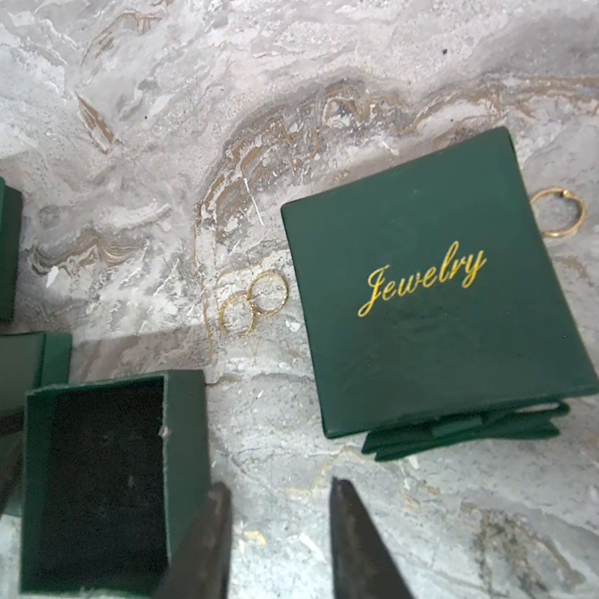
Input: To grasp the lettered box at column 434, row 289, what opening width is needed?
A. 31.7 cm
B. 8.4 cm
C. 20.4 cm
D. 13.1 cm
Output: B
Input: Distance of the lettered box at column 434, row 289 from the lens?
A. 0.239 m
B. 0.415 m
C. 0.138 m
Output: C
